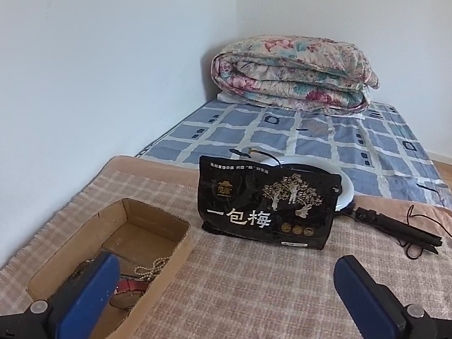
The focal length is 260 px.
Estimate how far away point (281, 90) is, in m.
1.078
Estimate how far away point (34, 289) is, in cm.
29.3
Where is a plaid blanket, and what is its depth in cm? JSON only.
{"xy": [248, 315], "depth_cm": 33.9}
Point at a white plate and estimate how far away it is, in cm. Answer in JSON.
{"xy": [347, 184], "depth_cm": 56.5}
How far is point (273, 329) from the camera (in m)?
0.319
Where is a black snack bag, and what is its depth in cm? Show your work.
Position in the image: (286, 205)
Edges: (197, 195), (335, 210)
Span in pixels = √((335 − 197)² + (210 − 195)²) = 139 px
Physical span ≈ 23.5 cm
Distance = focal length × physical span / span in pixels = 260 × 23.5 / 139 = 44.0 cm
